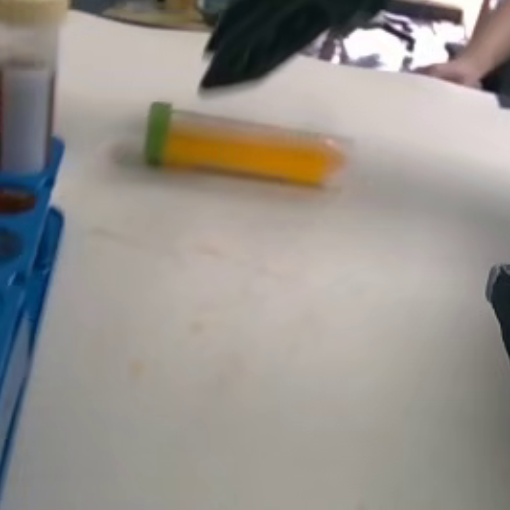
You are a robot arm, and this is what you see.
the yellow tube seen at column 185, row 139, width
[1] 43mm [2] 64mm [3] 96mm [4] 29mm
4

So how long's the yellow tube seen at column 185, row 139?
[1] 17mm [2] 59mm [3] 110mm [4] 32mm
3

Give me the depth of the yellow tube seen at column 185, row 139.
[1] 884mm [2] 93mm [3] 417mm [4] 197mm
3

